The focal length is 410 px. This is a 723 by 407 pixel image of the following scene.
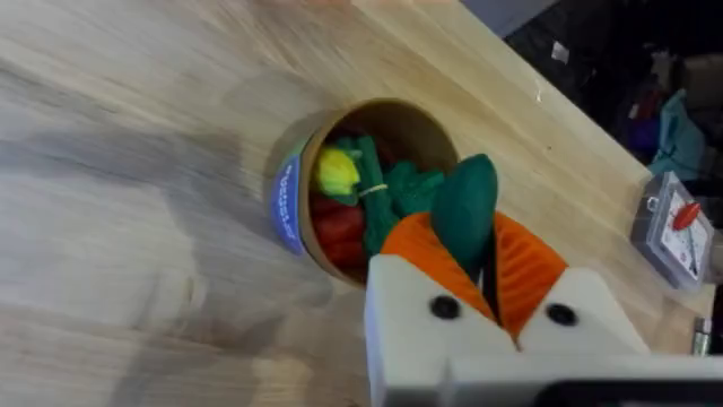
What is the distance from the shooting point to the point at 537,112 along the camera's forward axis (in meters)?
0.534

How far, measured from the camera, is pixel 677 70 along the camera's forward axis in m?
2.044

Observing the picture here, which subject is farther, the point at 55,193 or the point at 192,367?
the point at 192,367

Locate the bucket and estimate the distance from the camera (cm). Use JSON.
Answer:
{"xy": [338, 193], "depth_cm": 25.8}

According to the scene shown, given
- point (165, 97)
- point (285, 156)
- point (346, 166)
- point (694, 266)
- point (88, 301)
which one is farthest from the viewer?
point (694, 266)

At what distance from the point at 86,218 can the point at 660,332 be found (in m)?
0.841

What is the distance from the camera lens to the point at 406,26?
42.4cm

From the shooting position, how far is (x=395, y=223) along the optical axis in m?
0.295

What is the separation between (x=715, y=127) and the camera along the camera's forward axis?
1.995 metres

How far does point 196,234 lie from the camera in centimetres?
31.2

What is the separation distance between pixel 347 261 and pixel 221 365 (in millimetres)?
130

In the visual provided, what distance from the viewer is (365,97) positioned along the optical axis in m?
0.396

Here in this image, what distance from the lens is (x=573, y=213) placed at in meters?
0.571

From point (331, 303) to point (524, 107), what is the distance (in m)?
0.350

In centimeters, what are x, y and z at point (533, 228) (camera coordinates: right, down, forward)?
(22.4, 2.7, 52.4)

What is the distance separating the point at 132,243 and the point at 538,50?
201.8 cm

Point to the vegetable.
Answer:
(465,204)

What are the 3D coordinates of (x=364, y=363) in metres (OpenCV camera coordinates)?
(0.006, 0.147, 0.389)

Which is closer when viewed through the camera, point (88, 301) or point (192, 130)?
point (88, 301)
